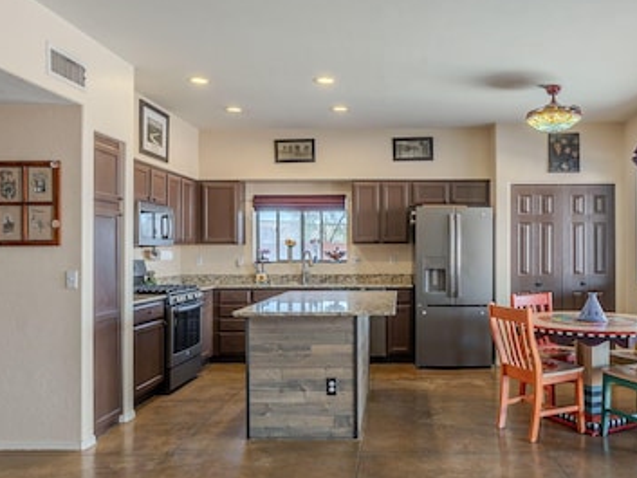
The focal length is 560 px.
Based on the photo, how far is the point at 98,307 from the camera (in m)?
4.00

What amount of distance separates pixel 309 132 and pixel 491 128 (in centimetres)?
209

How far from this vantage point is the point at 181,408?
4.66m

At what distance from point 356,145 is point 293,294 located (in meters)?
2.24

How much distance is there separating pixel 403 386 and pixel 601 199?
9.96 feet

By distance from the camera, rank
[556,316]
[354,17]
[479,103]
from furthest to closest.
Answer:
[479,103] > [556,316] > [354,17]

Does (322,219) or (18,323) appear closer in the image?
(18,323)

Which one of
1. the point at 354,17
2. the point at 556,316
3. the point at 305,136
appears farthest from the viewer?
the point at 305,136

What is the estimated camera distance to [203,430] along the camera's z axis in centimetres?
408

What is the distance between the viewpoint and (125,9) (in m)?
3.44

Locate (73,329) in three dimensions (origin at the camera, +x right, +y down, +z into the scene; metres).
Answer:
(-1.51, 0.57, 3.79)

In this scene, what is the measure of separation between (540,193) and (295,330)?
353cm

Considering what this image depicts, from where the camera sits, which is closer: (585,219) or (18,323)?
(18,323)

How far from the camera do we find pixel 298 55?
4.08m

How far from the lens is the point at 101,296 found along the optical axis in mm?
4053

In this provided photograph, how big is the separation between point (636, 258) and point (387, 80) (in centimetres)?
319

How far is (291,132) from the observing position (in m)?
6.64

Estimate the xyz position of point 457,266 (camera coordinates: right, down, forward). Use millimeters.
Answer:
(1471, 284, 5759)

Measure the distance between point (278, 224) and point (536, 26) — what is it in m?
4.16

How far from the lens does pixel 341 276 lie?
21.9 feet

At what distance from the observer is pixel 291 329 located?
12.4 feet

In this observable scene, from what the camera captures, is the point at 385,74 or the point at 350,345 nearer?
the point at 350,345

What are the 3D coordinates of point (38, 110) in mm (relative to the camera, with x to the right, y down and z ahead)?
(-1727, -805, 3841)
